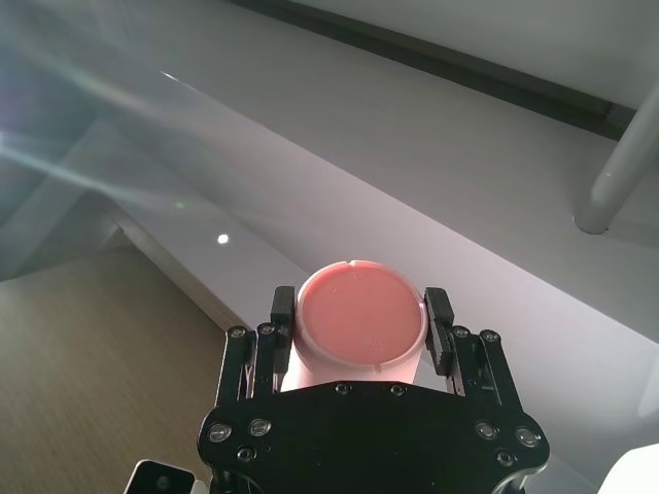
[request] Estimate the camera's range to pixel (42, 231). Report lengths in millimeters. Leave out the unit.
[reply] 1483
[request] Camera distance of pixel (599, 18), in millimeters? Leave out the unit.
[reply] 636
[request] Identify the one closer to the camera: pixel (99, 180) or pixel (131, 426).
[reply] pixel (131, 426)
